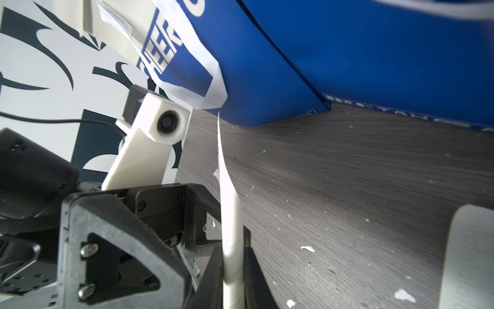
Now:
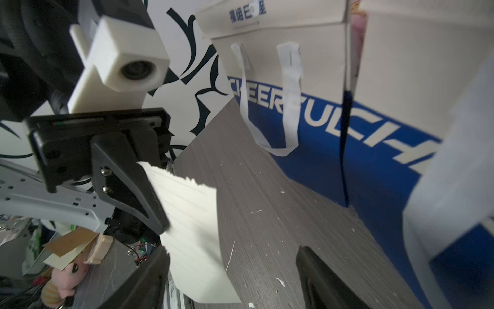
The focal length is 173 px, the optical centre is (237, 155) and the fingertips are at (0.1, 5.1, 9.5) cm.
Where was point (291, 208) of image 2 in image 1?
[279, 159]
